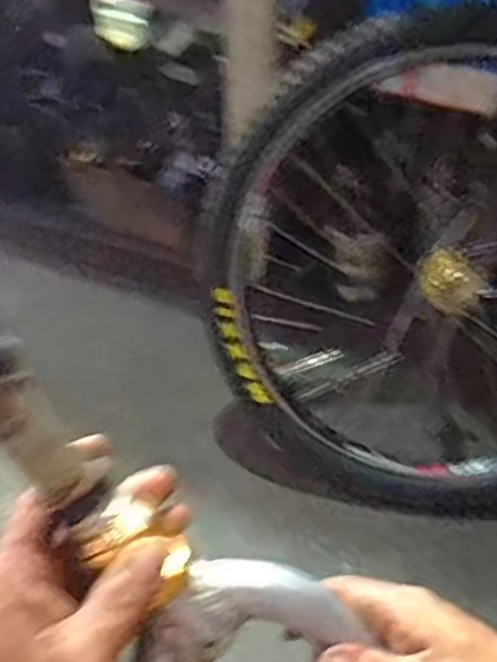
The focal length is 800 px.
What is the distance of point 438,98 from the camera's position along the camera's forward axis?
1096mm

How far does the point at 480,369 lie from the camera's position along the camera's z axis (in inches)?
44.95

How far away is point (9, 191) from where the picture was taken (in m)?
1.569

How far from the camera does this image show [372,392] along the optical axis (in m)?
1.164

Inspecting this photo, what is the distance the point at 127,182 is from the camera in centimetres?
138.3

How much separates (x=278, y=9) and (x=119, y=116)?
41.5cm

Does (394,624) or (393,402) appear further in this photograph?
(393,402)

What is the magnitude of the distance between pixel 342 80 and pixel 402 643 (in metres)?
0.758

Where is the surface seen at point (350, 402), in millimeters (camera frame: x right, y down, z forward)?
(149, 106, 1161)

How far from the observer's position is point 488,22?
976 millimetres

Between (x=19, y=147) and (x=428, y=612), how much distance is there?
1303 millimetres

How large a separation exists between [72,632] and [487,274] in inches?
33.80

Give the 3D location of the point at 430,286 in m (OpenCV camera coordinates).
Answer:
(0.233, -0.055, 1.033)

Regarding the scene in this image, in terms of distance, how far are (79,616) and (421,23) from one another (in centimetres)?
88.6

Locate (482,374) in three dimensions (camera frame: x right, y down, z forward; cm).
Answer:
(33.5, 6.4, 114.4)

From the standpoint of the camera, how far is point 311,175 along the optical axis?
107.3 cm

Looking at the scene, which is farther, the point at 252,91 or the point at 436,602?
the point at 252,91

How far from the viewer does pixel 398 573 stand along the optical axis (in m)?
1.100

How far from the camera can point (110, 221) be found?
4.900 feet

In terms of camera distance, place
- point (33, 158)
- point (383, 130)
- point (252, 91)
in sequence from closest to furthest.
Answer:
point (383, 130) → point (252, 91) → point (33, 158)

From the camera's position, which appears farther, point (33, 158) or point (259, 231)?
point (33, 158)

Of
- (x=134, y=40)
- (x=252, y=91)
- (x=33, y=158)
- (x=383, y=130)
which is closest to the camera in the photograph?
(x=383, y=130)

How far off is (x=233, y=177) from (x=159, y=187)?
1.077 feet
